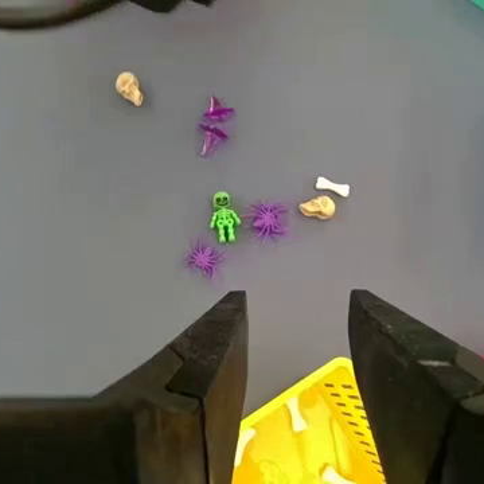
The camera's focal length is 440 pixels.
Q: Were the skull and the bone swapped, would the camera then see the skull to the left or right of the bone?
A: Right.
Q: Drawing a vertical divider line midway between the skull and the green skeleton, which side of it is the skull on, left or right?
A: Left.
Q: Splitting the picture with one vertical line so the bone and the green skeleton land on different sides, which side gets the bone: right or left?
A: Right.
